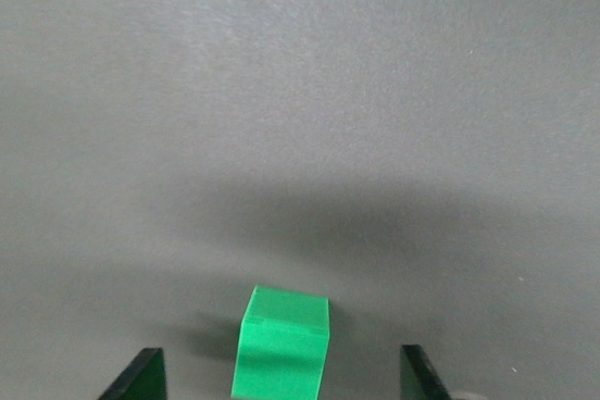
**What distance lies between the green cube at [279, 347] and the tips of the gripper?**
1.2 cm.

